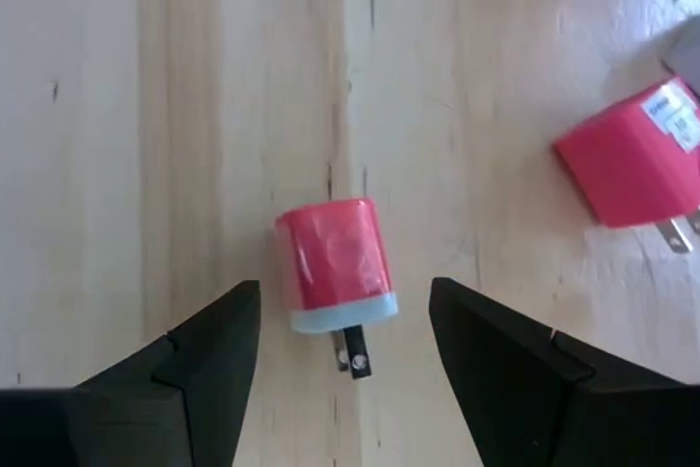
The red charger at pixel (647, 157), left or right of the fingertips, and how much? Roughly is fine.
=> Right 4 in.
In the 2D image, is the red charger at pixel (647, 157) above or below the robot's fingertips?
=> Above.
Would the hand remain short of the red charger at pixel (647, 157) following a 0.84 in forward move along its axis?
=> Yes.
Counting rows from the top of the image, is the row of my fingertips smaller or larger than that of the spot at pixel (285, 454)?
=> Smaller.
